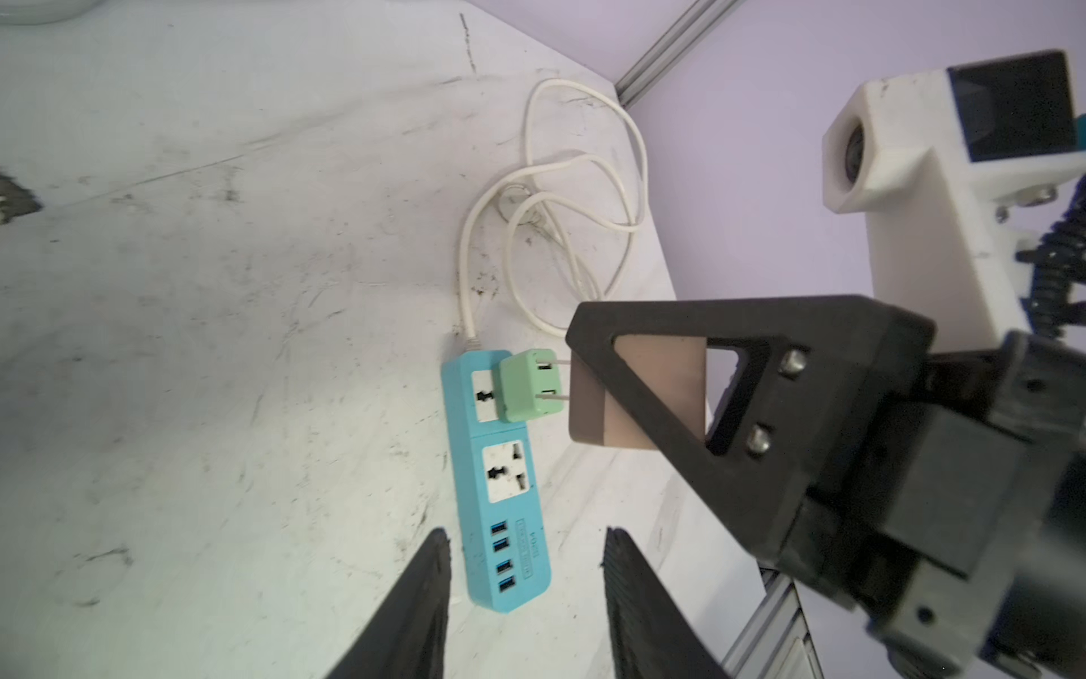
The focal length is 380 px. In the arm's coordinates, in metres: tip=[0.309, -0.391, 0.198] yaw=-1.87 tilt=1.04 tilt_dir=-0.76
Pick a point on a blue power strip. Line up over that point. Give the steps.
Blue power strip: pixel (507, 562)
Going straight down, the gripper lands at: (345, 535)
Error right in the image ≈ 0.096 m
Error up in the image ≈ -0.016 m
Image right, in the arm's axes = (cos(yaw), sin(yaw)) = (cos(-1.87), sin(-1.87)) = (-0.295, -0.956)
Image up, in the arm's axes = (-sin(yaw), cos(yaw)) = (0.956, -0.295)
Move = error right * image right + error up * image up = 0.096 * (-0.295, -0.956) + (-0.016) * (0.956, -0.295) = (-0.044, -0.087) m
Goal = tip + move = (0.309, -0.391) + (-0.044, -0.087) = (0.265, -0.478) m
Length of the move = sqrt((-0.044)^2 + (-0.087)^2) = 0.097 m
Lined up before the move (within 0.02 m)? 0.097 >= 0.02, so no
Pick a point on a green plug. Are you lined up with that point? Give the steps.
Green plug: pixel (529, 383)
Going straight down, the gripper lands at: (345, 535)
Error right in the image ≈ 0.077 m
Error up in the image ≈ 0.081 m
Image right, in the arm's axes = (cos(yaw), sin(yaw)) = (cos(-1.87), sin(-1.87)) = (-0.295, -0.956)
Image up, in the arm's axes = (-sin(yaw), cos(yaw)) = (0.956, -0.295)
Move = error right * image right + error up * image up = 0.077 * (-0.295, -0.956) + 0.081 * (0.956, -0.295) = (0.055, -0.098) m
Goal = tip + move = (0.309, -0.391) + (0.055, -0.098) = (0.364, -0.489) m
Length of the move = sqrt(0.055^2 + (-0.098)^2) = 0.112 m
Lined up (within 0.02 m)? 0.112 >= 0.02, so no
